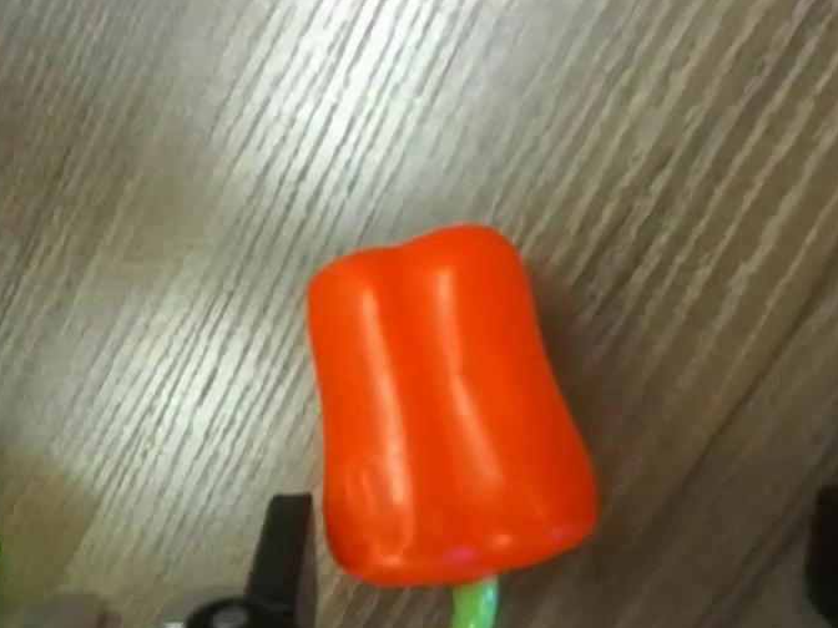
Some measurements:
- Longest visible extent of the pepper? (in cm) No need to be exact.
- 7 cm
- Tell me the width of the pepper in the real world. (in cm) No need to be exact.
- 4 cm
